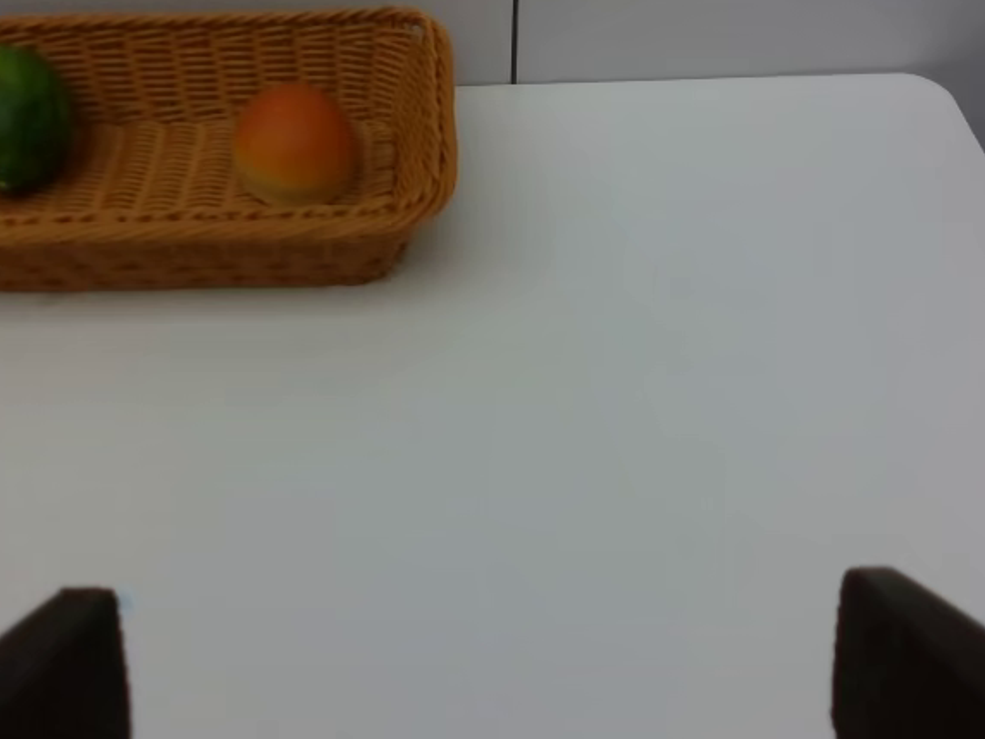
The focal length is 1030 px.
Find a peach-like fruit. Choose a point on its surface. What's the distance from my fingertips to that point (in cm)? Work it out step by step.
Where the fingertips would meet: at (484, 633), depth ≈ 12.0 cm
Peach-like fruit: at (295, 140), depth ≈ 54.1 cm
Forward = object depth − fingertip depth = 54.1 − 12.0 = 42.1 cm
Right of the fingertips ≈ -8.2 cm
Down from the fingertips ≈ -14.8 cm
Distance = √(forward² + right² + down²) = √(42.1² + (-8.2)² + (-14.8)²) = 45.4 cm
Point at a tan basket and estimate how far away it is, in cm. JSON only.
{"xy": [155, 248], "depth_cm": 50.4}
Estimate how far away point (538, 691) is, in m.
0.385
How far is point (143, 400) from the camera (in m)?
0.492
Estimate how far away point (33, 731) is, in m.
0.104
